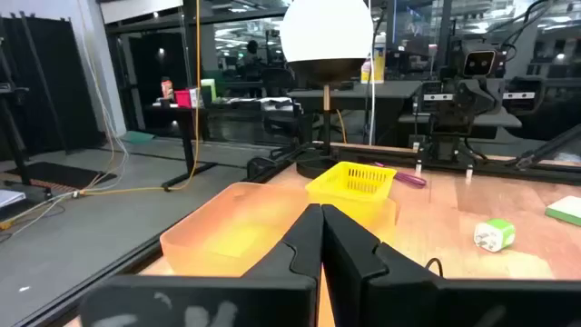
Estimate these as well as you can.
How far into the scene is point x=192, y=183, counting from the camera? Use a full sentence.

The range from the camera to point x=192, y=183 is 299.2 centimeters.

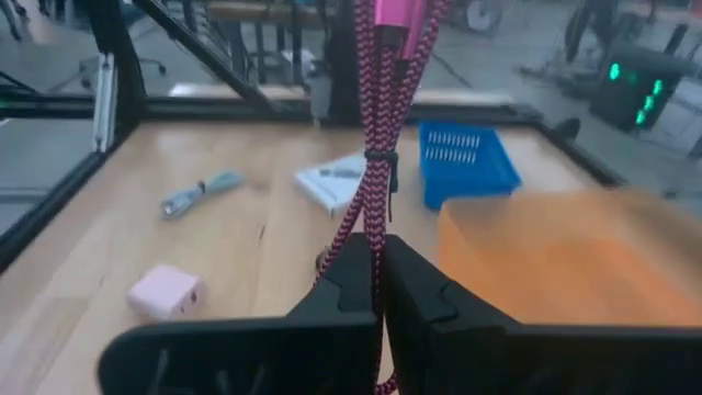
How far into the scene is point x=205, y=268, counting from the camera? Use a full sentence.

The range from the camera to point x=205, y=268 is 34.2 centimeters.

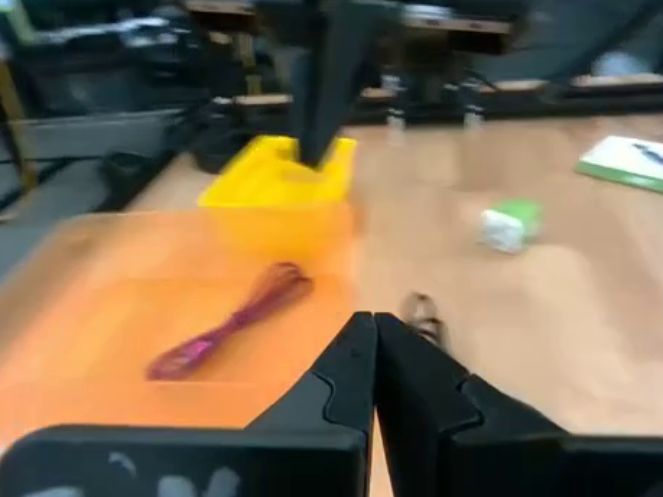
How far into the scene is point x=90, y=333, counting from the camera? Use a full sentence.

The range from the camera to point x=90, y=333 is 36.8 centimeters.

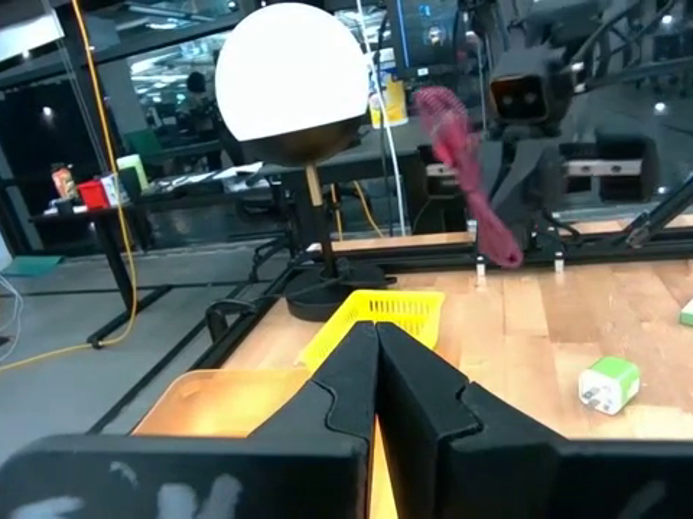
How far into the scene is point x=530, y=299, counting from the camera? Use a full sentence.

The range from the camera to point x=530, y=299 is 60.6 centimeters.

